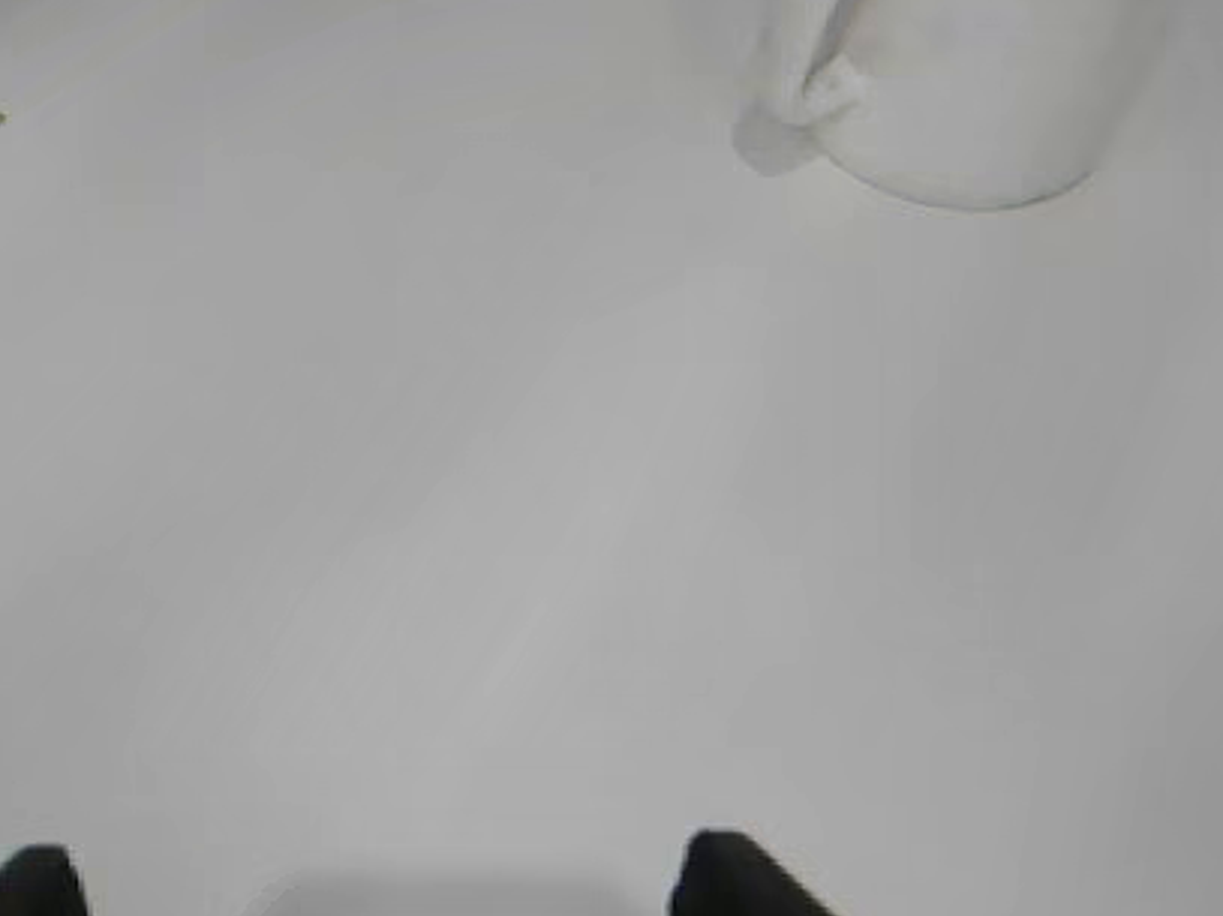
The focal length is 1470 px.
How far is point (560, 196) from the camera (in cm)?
37.1
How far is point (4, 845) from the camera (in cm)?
28.2
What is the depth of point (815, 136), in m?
0.383
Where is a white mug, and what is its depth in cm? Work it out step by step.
Position in the image: (960, 91)
Edge pixels: (758, 94), (1134, 94)
Apparent span = 1134 - 758 = 376 px
Physical span ≈ 9.4 cm
Depth = focal length * physical span / apparent span = 1470 * 9.4 / 376 = 36.8 cm
